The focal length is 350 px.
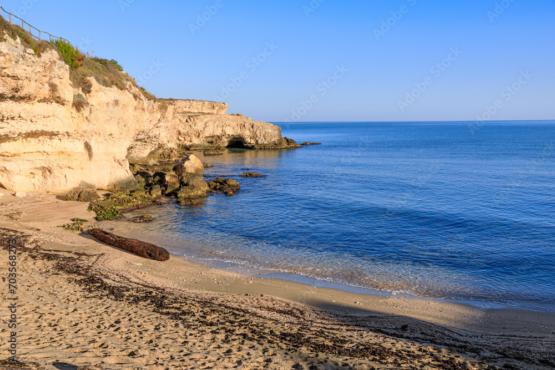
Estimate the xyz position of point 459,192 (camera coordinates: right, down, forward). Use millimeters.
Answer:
(14218, 608, 27594)

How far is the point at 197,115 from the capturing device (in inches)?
2566

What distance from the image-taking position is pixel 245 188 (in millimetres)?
30953

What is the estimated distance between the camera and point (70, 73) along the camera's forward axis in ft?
68.1

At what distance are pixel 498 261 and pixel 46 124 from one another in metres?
23.4

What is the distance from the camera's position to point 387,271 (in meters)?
13.5

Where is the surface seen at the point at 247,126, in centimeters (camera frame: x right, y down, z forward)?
(-575, -1107, 6700)

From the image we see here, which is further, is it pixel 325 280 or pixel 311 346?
pixel 325 280

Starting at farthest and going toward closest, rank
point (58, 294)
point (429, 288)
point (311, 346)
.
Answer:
1. point (429, 288)
2. point (58, 294)
3. point (311, 346)

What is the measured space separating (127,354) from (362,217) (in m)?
16.5

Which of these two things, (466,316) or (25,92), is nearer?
(466,316)

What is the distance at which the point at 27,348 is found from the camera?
6.05m

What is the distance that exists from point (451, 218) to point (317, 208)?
8.08m

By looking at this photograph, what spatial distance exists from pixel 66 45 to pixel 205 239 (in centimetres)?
1505

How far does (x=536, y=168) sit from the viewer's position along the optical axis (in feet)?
132

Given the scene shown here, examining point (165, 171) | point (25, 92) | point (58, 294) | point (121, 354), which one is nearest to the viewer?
point (121, 354)

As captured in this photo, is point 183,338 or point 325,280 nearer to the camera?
point 183,338

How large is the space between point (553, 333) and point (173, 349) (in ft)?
31.5

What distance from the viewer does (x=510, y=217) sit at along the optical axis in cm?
2036

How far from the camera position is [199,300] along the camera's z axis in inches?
397

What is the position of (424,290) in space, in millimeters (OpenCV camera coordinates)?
(5023, 3627, 12070)

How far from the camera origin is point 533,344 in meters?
8.52

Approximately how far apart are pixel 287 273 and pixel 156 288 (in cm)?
485
